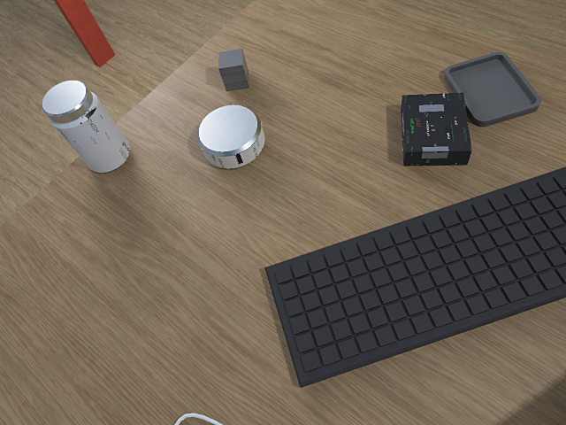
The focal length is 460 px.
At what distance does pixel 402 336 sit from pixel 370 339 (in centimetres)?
3.1

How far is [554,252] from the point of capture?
459 mm

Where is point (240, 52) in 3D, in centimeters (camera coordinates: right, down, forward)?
(-6.0, -22.4, 64.2)

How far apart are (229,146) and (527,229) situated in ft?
1.147

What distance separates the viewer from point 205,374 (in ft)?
1.530

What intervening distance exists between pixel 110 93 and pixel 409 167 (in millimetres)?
1534

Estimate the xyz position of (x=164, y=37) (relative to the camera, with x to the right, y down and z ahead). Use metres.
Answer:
(-0.497, -0.729, 1.909)

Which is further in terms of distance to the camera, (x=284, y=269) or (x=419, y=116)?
(x=419, y=116)

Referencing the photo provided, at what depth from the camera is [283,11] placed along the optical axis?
0.741 meters

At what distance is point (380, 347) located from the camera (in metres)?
0.441

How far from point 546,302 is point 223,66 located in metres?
0.482

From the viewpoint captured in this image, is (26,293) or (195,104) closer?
(26,293)

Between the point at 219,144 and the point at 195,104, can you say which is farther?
the point at 195,104

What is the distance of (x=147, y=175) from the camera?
24.04 inches

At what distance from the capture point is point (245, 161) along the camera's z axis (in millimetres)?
584

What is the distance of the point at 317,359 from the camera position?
441 mm

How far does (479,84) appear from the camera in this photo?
600 millimetres
